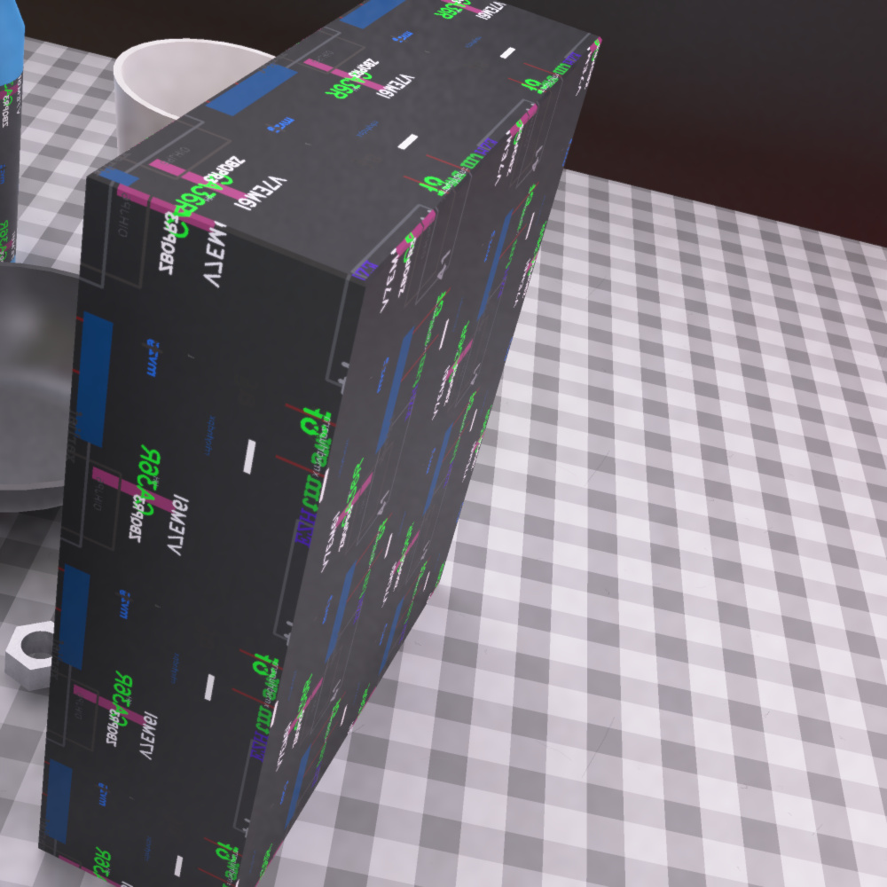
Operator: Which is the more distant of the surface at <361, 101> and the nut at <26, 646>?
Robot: The nut at <26, 646> is further.
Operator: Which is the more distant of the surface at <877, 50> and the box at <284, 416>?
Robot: The surface at <877, 50> is further.
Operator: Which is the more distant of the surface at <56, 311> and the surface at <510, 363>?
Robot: The surface at <510, 363> is further.
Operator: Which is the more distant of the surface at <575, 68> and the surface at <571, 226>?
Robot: The surface at <571, 226> is further.
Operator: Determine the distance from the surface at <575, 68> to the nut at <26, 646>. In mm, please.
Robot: ~250 mm
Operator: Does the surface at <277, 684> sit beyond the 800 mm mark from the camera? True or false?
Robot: false
